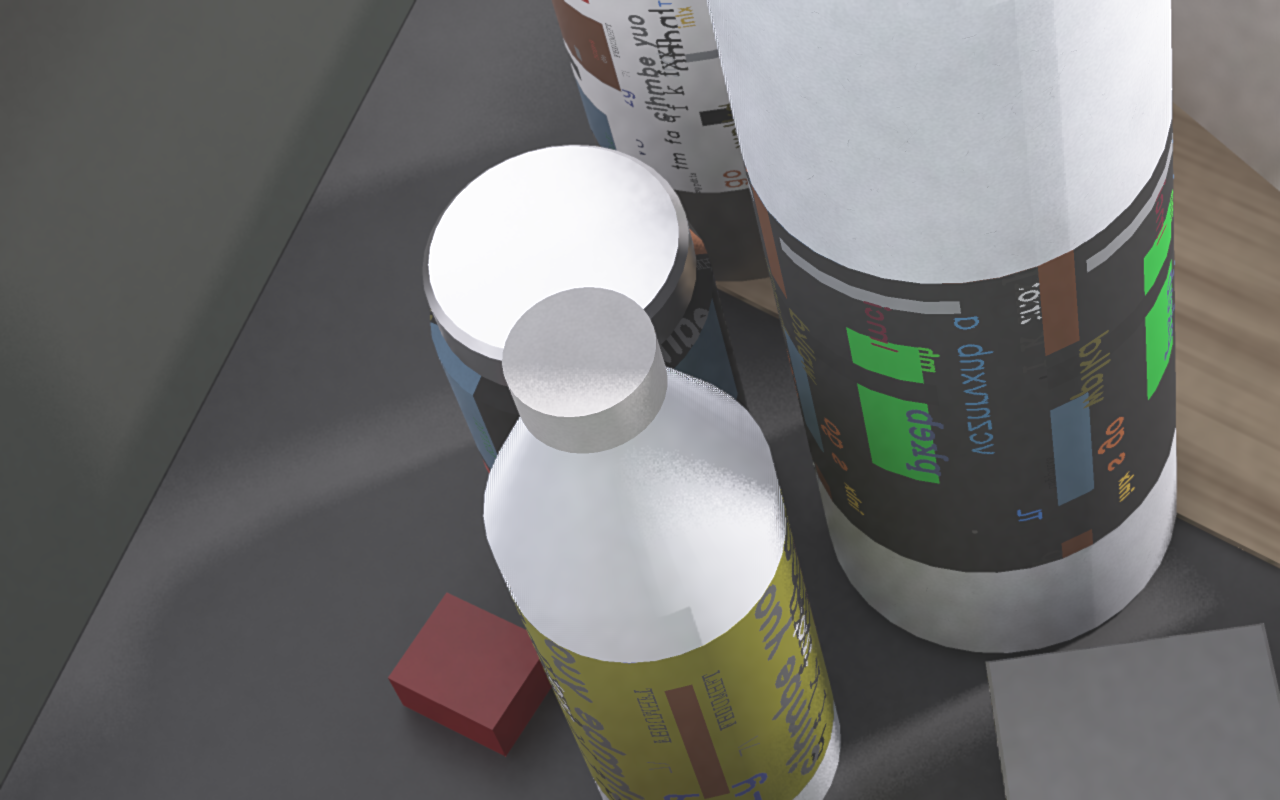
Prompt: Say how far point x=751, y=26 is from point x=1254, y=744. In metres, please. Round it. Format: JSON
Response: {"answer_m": 0.21}

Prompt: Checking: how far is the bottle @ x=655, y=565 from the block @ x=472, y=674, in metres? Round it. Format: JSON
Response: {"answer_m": 0.14}

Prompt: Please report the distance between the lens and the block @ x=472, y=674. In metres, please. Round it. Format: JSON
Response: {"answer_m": 0.64}

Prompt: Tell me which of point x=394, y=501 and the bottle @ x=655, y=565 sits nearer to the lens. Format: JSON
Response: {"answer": "bottle @ x=655, y=565"}

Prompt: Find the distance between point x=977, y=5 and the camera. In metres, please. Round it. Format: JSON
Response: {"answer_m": 0.44}

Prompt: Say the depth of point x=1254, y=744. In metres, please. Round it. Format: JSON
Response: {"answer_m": 0.56}

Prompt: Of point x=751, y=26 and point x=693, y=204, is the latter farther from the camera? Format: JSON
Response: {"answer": true}

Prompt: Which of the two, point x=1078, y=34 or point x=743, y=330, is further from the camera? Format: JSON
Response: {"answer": "point x=743, y=330"}

